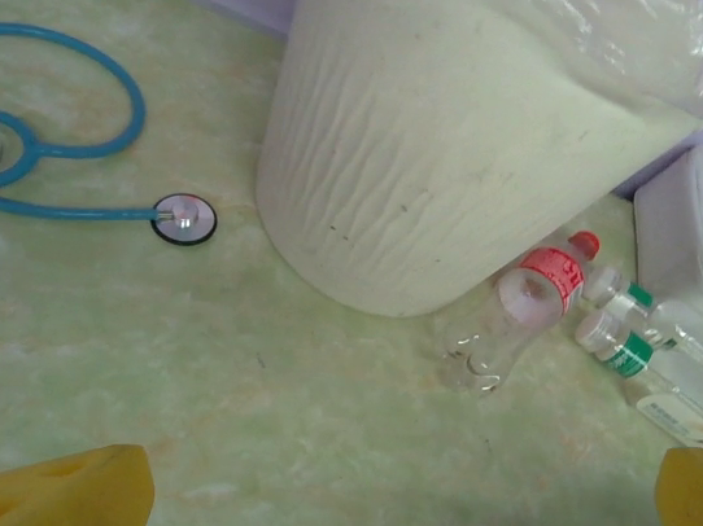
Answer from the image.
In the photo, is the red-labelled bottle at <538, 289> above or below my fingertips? In the photo, the red-labelled bottle at <538, 289> is above the fingertips.
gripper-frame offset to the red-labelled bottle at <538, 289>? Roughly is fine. It's 116 mm right, 149 mm down and 316 mm forward in the gripper's frame.
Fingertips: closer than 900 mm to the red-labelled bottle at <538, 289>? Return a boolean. True
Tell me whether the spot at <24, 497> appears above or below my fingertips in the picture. In the picture, the spot at <24, 497> is below the fingertips.
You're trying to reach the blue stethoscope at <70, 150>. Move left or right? Left, judging by the image.
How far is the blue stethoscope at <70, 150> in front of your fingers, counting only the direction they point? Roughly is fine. Looks like 282 mm.
